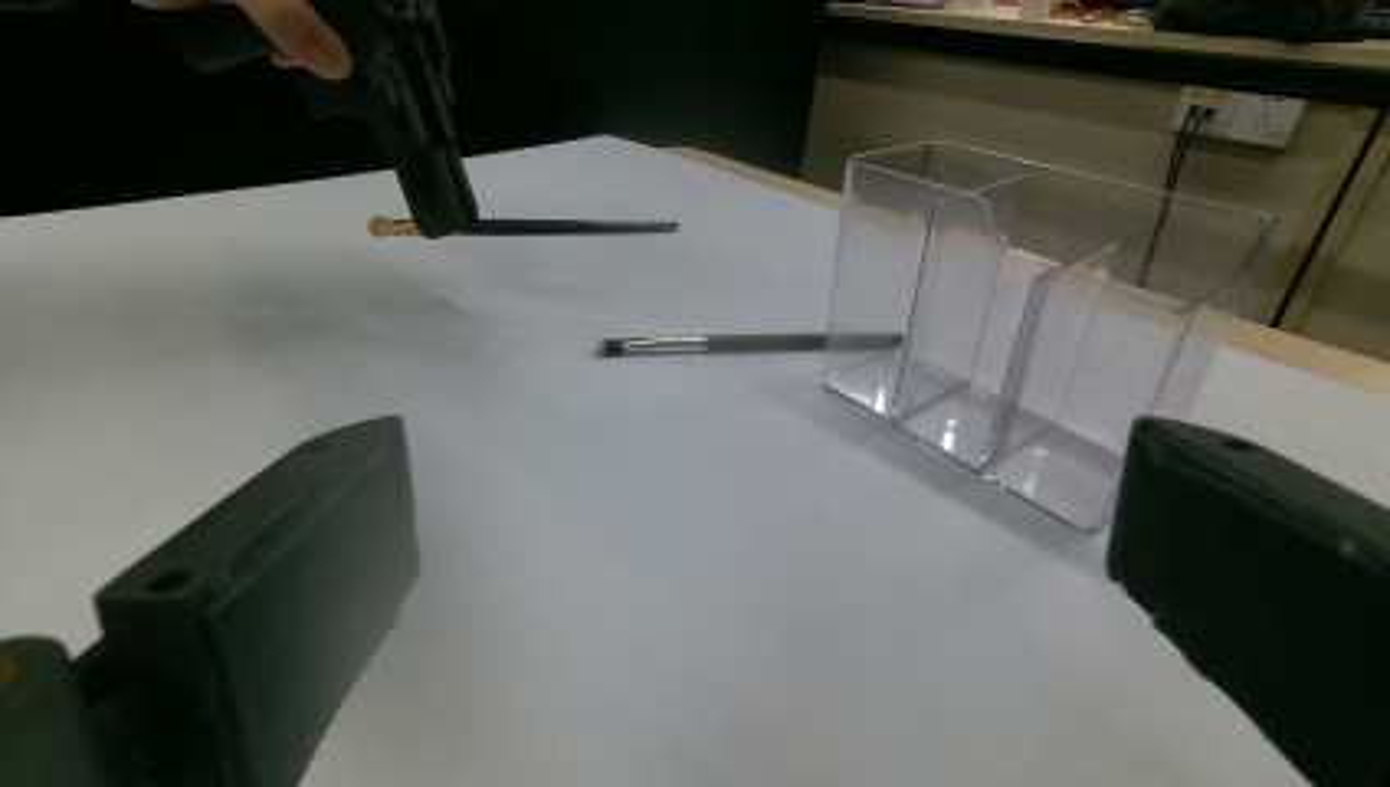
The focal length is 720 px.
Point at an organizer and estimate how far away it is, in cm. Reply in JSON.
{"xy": [1053, 280], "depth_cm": 21.9}
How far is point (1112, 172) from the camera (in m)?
1.364
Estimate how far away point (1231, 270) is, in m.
0.225
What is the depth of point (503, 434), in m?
0.283
